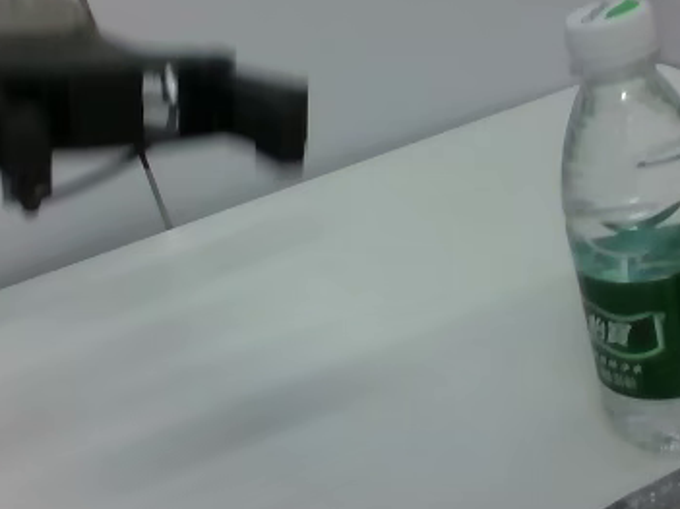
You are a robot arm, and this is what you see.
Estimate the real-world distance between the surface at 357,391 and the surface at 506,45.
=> 40.8 centimetres
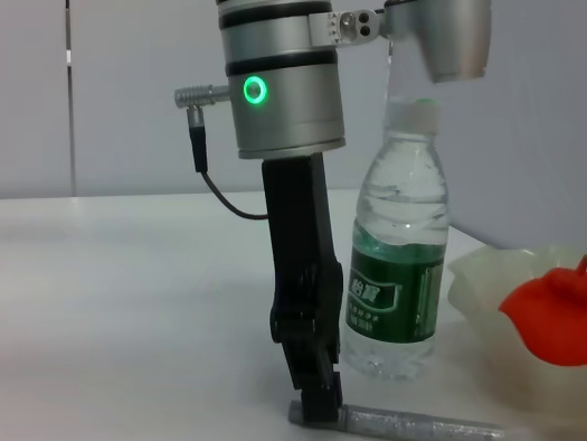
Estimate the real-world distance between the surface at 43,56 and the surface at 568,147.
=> 55.7 centimetres
